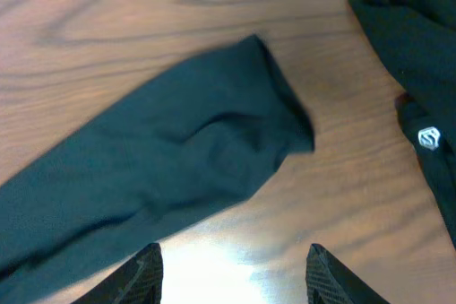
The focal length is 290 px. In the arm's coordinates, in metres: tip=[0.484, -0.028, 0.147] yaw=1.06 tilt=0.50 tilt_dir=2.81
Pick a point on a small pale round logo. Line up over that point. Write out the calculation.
Small pale round logo: pixel (429, 134)
Spot straight below the gripper: (253, 212)
Error right in the picture ≈ 0.135 m
Error up in the picture ≈ 0.063 m
Picture right, in the arm's axes = (cos(yaw), sin(yaw)) = (cos(1.06), sin(1.06)) = (0.489, 0.872)
Picture up, in the arm's axes = (-sin(yaw), cos(yaw)) = (-0.872, 0.489)
Move = error right × picture right + error up × picture up = 0.135 × (0.489, 0.872) + 0.063 × (-0.872, 0.489) = (0.011, 0.149) m
Goal = tip + move = (0.484, -0.028) + (0.011, 0.149) = (0.495, 0.121) m
Length of the move = √(0.011² + 0.149²) = 0.149 m
Lined up before moving (within 0.02 m)? 0.149 ≥ 0.02, so no
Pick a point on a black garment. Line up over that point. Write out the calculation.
Black garment: pixel (172, 157)
Spot straight below the gripper: (253, 212)
Error right in the picture ≈ -0.071 m
Error up in the picture ≈ 0.047 m
Picture right, in the arm's axes = (cos(yaw), sin(yaw)) = (cos(1.06), sin(1.06)) = (0.489, 0.872)
Picture up, in the arm's axes = (-sin(yaw), cos(yaw)) = (-0.872, 0.489)
Move = error right × picture right + error up × picture up = -0.071 × (0.489, 0.872) + 0.047 × (-0.872, 0.489) = (-0.076, -0.039) m
Goal = tip + move = (0.484, -0.028) + (-0.076, -0.039) = (0.408, -0.067) m
Length of the move = √((-0.076)² + (-0.039)²) = 0.085 m
Lined up before moving (within 0.02 m)? 0.085 ≥ 0.02, so no
